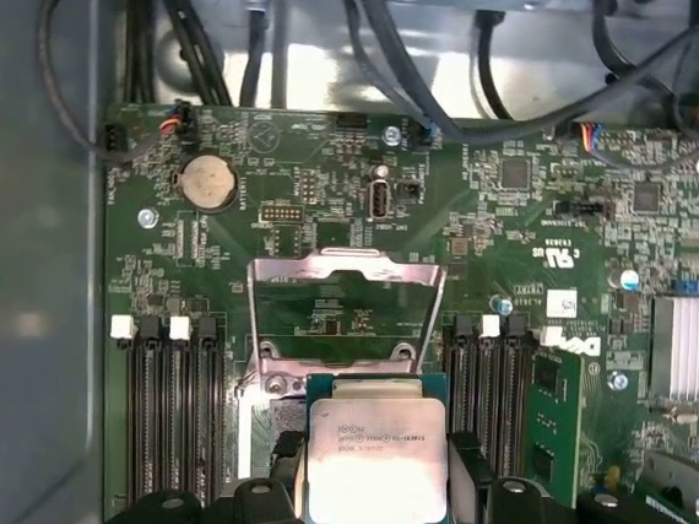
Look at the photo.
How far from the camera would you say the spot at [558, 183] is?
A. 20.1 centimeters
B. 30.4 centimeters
A
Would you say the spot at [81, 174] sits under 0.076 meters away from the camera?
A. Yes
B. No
B
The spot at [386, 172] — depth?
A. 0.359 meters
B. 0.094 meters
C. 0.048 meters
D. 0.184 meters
D
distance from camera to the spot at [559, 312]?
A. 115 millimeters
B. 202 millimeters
B
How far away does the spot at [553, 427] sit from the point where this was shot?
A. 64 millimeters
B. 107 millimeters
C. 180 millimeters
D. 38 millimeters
C
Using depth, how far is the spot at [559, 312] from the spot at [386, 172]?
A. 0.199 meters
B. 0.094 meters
B
